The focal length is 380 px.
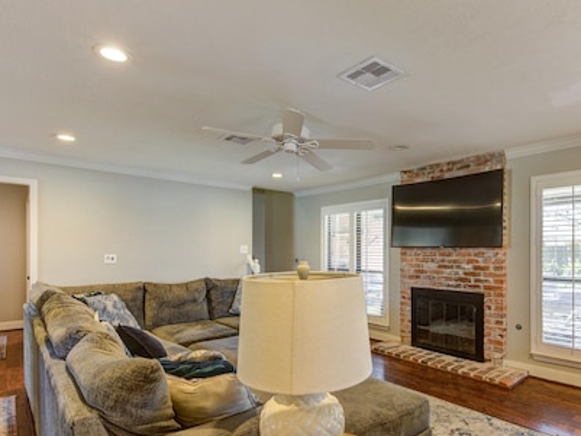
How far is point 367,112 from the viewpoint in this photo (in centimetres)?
294

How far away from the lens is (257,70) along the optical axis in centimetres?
234

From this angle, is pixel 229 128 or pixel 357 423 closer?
pixel 357 423

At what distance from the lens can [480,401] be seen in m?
3.02

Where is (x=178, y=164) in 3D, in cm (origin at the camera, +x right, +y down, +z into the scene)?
(-134, -64, 485)

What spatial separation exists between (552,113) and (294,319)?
298 centimetres

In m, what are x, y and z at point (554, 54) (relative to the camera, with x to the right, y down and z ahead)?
(1.45, -0.89, 2.03)

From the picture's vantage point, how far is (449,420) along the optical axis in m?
2.67

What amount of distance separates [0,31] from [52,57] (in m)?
0.26

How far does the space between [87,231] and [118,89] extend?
8.76ft

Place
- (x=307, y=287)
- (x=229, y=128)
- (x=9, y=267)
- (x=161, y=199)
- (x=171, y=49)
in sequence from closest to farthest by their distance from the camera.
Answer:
1. (x=307, y=287)
2. (x=171, y=49)
3. (x=229, y=128)
4. (x=161, y=199)
5. (x=9, y=267)

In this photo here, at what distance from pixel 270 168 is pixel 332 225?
1.78 metres

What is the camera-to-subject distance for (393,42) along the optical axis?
199cm

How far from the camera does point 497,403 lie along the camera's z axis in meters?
2.98

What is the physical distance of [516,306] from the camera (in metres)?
3.80

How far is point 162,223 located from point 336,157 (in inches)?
103

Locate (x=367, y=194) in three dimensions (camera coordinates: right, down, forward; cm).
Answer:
(118, -33, 565)

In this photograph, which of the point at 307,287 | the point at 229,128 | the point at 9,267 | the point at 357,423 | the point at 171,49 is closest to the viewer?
the point at 307,287

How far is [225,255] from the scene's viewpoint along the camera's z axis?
592cm

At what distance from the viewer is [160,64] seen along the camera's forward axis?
7.63 ft

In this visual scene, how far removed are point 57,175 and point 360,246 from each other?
4.01m

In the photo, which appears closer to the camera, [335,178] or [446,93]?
[446,93]
